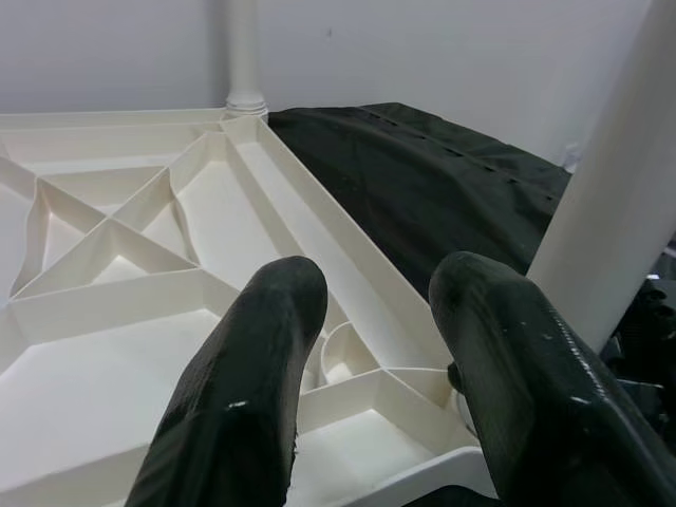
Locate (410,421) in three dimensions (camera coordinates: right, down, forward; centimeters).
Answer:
(3.0, 7.5, 19.5)

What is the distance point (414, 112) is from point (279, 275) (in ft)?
2.214

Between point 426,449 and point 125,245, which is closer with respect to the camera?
point 426,449

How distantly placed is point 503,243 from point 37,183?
0.376 metres

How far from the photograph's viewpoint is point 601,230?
0.509 feet

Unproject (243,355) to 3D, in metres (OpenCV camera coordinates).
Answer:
(-0.014, 0.014, 0.062)

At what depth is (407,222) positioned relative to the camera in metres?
0.375

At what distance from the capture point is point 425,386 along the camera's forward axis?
0.201 m

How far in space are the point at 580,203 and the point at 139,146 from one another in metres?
0.416

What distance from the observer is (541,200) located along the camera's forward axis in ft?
1.453

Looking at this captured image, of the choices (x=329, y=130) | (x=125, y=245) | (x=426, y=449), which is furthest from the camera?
(x=329, y=130)

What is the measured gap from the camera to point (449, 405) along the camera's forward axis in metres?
0.199

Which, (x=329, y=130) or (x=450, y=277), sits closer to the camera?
(x=450, y=277)

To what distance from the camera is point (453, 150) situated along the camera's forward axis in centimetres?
55.7

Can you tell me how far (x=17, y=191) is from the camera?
0.338 meters

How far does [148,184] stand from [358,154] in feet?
0.794

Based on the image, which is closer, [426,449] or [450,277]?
[450,277]

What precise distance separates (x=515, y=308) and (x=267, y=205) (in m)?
0.300

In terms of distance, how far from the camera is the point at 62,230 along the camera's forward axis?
0.976 ft

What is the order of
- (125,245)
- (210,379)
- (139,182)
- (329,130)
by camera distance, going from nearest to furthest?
(210,379) → (125,245) → (139,182) → (329,130)

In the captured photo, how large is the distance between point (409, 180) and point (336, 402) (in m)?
0.308

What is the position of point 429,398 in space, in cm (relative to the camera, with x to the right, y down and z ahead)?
(4.0, 6.6, 20.0)

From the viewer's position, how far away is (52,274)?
0.245m
